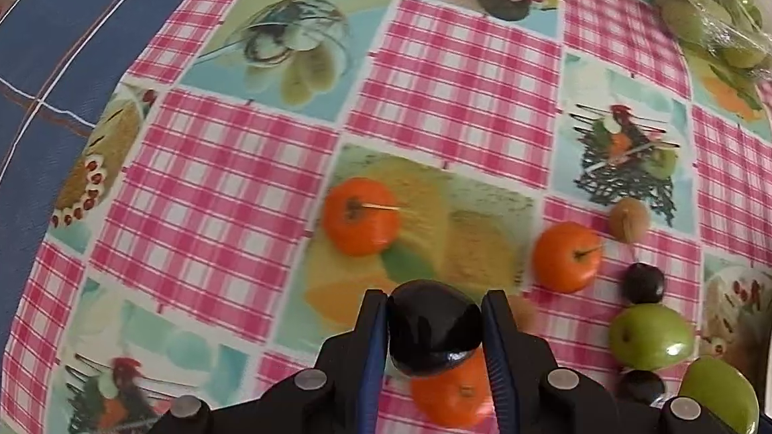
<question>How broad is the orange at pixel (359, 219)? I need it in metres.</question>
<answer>roughly 0.036 metres</answer>
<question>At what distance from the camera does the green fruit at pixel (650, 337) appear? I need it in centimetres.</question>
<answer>It's 17.7 centimetres away.</answer>
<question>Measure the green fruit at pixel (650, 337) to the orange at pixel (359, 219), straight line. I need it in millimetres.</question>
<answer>approx 155 millimetres</answer>
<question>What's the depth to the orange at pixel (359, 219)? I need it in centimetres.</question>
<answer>I'd estimate 18.2 centimetres.</answer>
